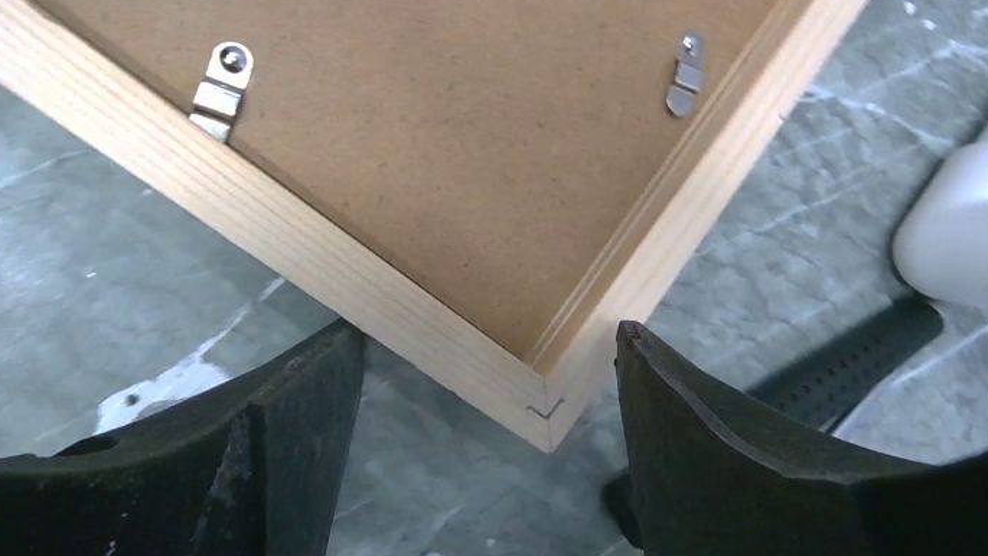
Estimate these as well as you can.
The approach-axis offset between the TCP and the wooden moulding is 0.3 inches.
Relative to the jaws, the side-to-side position of the wooden moulding is 0.1 inches to the right.
